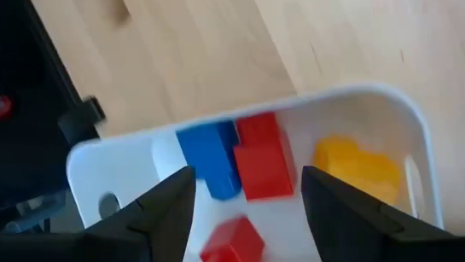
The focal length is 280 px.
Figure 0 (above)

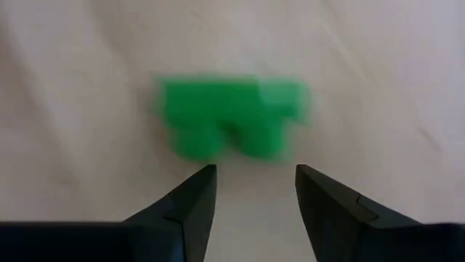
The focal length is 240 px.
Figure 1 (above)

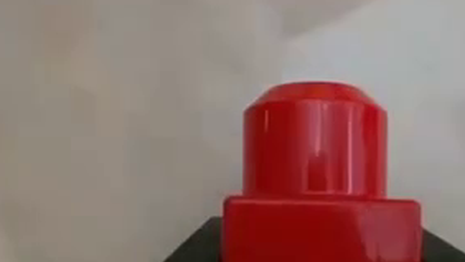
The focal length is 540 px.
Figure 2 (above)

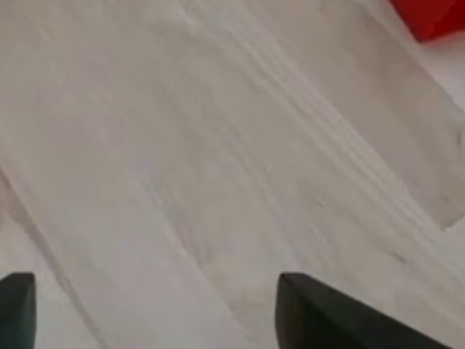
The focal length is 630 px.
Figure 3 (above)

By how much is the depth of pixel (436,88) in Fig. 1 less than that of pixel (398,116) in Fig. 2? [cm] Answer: 6.9 centimeters.
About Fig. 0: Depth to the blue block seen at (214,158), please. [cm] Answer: 18.8 centimeters.
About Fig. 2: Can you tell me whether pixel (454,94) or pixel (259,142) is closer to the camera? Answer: Pixel (259,142).
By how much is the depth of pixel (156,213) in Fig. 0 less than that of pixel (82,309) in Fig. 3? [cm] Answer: 16.2 centimeters.
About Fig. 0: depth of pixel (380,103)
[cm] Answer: 17.8 centimeters.
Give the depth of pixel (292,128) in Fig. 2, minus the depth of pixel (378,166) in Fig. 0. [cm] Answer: -9.0 centimeters.
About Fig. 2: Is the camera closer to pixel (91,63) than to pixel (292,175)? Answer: No.
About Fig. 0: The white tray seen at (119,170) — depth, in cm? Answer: 20.8 centimeters.
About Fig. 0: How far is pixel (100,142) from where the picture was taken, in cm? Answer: 16.1 centimeters.
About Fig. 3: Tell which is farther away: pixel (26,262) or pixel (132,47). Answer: Pixel (132,47).
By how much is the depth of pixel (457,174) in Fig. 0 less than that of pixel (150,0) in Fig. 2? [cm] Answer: 5.0 centimeters.
